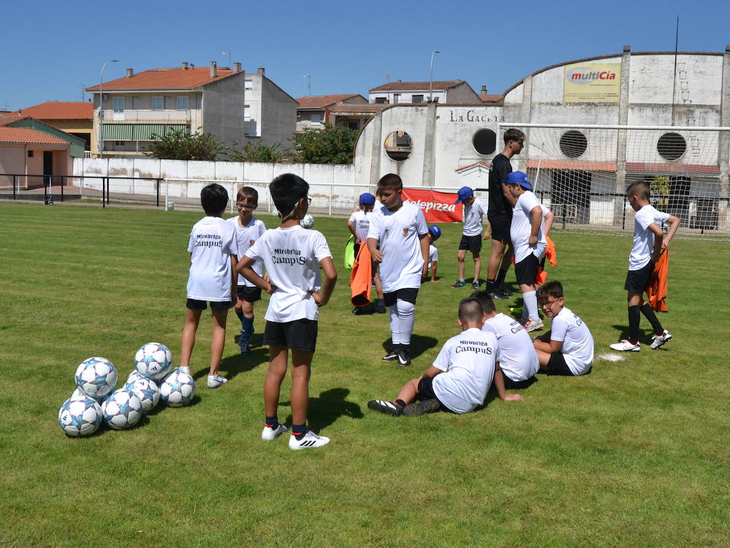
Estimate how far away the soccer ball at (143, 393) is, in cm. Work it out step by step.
Opposite edges: (130, 373), (156, 407)
Actual size ≈ 33.5 cm
Size in pixels = √((156 - 130)² + (407 - 373)²) = 43 px
Focal length ≈ 710 px
Depth = focal length × actual size / size in pixels = 710 × 33.5 / 43 = 553.1 cm
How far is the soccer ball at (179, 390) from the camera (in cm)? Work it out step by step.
Opposite edges: (178, 369), (178, 406)
Actual size ≈ 30.8 cm
Size in pixels = 406 - 369 = 37 px
Depth = focal length × actual size / size in pixels = 710 × 30.8 / 37 = 591.0 cm
